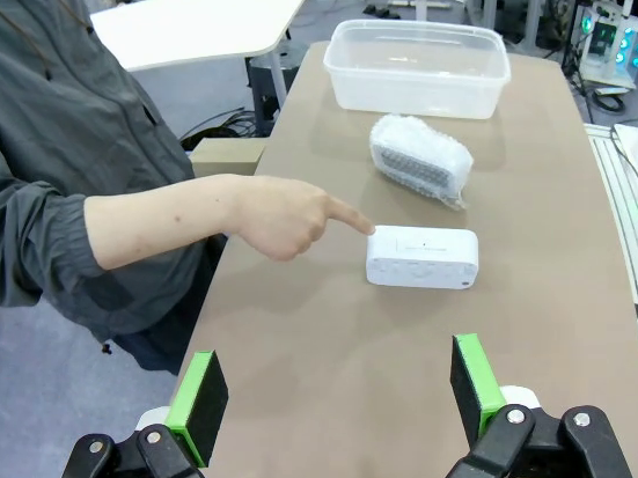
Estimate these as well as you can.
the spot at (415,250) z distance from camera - 48.2 centimetres
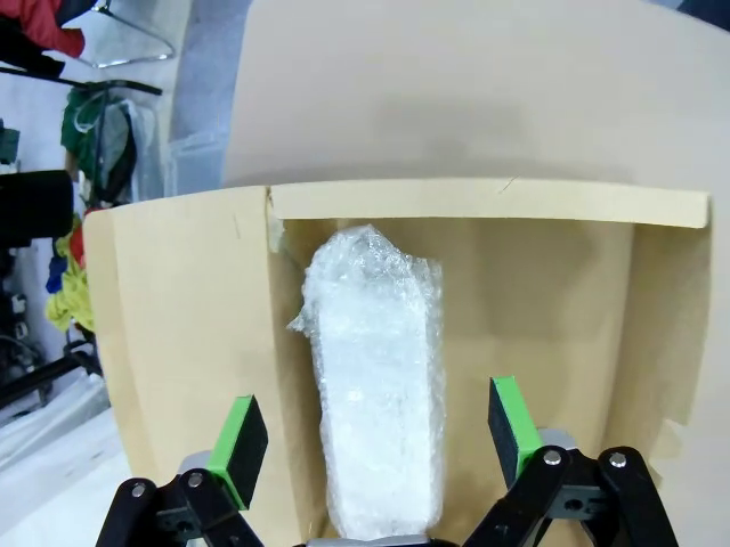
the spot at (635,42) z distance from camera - 18.4 centimetres
